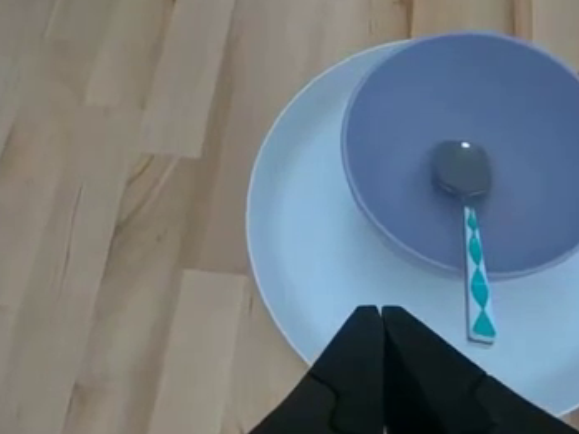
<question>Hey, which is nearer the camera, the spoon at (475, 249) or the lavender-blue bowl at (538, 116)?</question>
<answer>Of the spoon at (475, 249) and the lavender-blue bowl at (538, 116), the camera is closer to the spoon.</answer>
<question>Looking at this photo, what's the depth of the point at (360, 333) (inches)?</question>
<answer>The depth of the point at (360, 333) is 3.5 in.</answer>
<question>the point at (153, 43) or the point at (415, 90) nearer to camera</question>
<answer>For the point at (153, 43) versus the point at (415, 90), closer to the camera is the point at (415, 90).</answer>
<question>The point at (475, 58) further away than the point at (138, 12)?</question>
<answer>No</answer>
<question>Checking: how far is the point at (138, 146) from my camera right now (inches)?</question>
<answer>Looking through the camera, the point at (138, 146) is about 15.3 in away.</answer>
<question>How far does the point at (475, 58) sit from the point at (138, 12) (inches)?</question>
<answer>Going straight from the point at (138, 12) to the point at (475, 58) covers 10.3 in.</answer>
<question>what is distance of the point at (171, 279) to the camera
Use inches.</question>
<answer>In camera coordinates, the point at (171, 279) has a depth of 13.8 in.</answer>
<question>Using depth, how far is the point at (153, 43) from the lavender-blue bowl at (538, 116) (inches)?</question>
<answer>From the point at (153, 43) to the lavender-blue bowl at (538, 116) it is 11.1 in.</answer>
